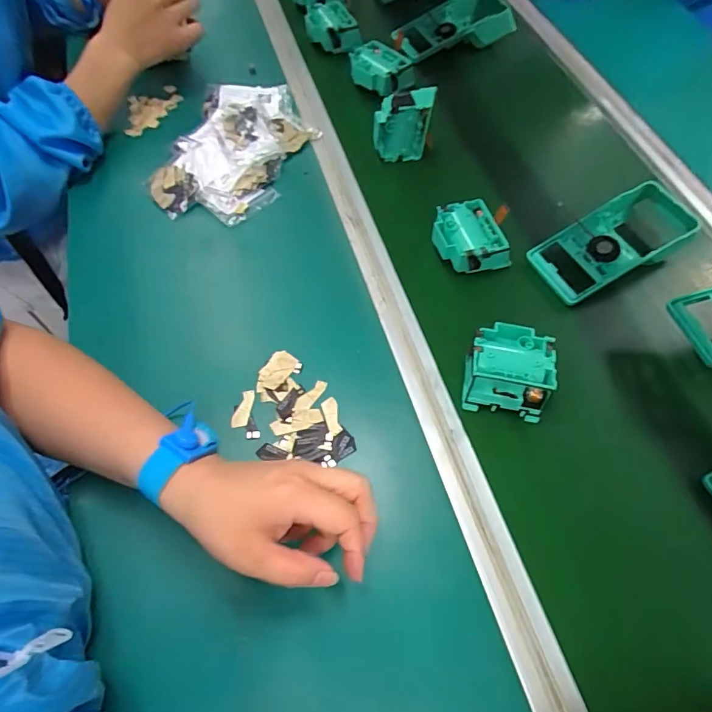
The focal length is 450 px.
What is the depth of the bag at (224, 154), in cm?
59.7
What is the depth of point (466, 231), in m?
0.481
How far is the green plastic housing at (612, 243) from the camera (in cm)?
51.4
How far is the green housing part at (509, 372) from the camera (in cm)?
43.2
